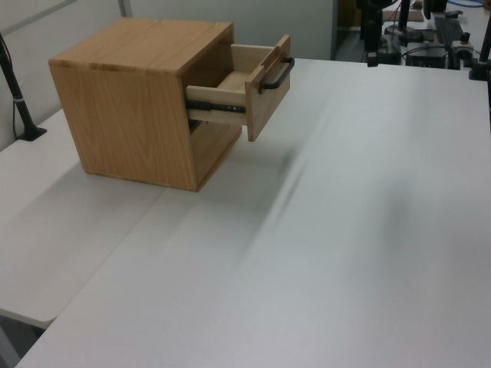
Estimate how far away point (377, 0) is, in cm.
91.7
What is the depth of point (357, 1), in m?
0.940
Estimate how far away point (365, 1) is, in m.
0.925
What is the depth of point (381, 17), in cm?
95.3
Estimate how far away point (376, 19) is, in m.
0.936
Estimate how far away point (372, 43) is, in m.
1.052
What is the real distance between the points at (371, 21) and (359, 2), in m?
0.050
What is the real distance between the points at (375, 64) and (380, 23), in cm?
8.2
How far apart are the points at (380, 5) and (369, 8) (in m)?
0.022
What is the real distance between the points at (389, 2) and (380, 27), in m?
0.049
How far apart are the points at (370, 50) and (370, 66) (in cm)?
4.8
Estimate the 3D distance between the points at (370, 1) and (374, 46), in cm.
8.5
